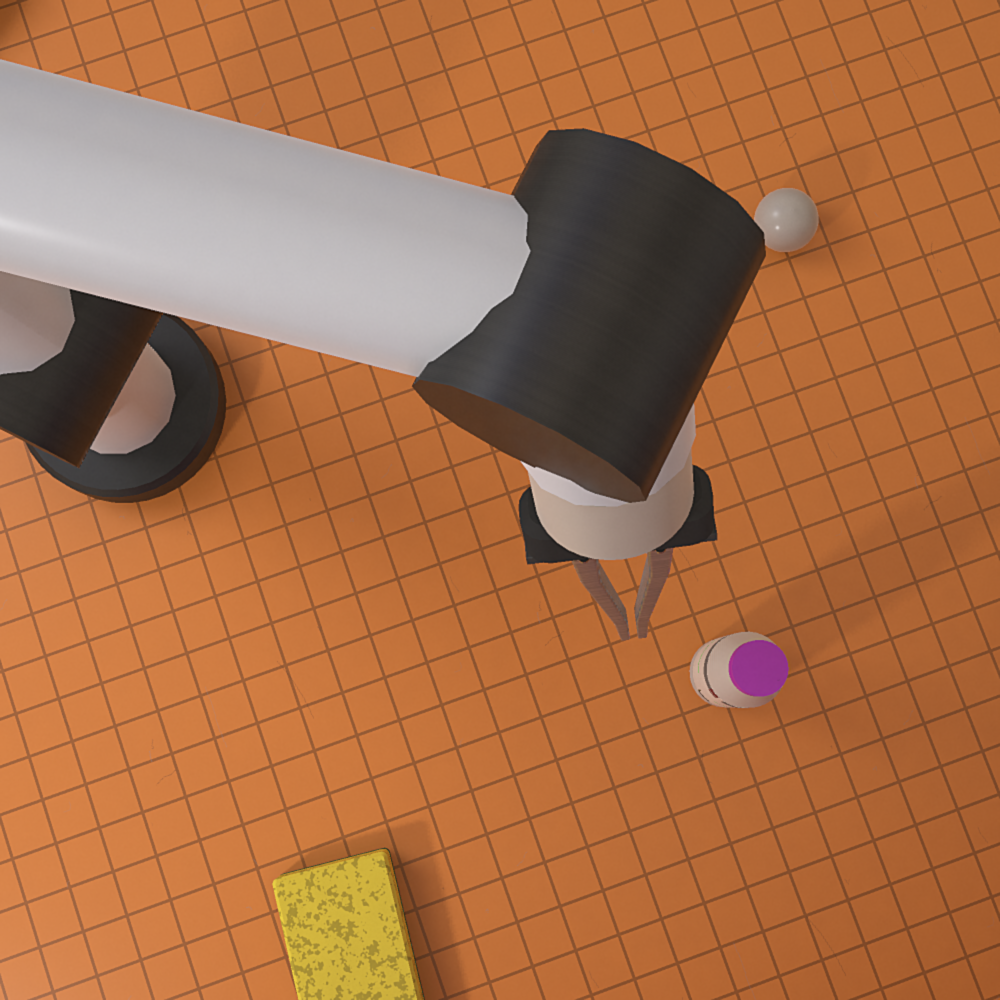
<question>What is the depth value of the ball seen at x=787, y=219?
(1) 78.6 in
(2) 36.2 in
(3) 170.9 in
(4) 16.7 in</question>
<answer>2</answer>
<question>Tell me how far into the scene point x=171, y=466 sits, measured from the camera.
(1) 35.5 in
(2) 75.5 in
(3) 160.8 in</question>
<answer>1</answer>
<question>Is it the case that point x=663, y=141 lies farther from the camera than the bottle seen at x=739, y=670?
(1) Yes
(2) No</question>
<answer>1</answer>
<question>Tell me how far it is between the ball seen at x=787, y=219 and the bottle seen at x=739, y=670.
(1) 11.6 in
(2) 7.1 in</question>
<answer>1</answer>
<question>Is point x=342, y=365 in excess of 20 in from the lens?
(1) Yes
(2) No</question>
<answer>1</answer>
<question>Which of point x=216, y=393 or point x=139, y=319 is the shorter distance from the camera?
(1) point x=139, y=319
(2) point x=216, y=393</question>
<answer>1</answer>
